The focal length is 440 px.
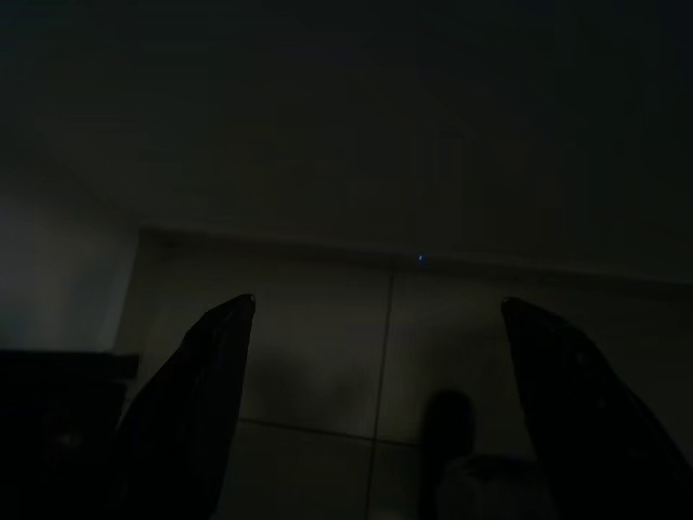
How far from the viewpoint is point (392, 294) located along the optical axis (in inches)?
26.67

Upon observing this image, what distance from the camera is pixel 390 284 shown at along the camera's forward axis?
2.235ft

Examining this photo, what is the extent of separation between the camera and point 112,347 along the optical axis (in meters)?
0.618

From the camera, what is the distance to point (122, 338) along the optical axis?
641 millimetres

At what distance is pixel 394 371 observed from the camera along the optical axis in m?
0.652

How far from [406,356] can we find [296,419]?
0.624 ft

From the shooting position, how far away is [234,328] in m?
0.093

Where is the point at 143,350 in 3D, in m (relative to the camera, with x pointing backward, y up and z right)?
(-0.692, -0.143, -0.326)

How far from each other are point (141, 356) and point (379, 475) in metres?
0.413

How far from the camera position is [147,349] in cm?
69.5

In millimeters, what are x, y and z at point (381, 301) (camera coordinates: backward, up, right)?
(-677, -63, 54)

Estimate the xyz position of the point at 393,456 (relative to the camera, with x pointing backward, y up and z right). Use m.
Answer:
(-0.629, -0.284, 0.068)

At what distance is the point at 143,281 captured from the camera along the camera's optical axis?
677 mm

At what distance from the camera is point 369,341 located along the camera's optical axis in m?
0.666
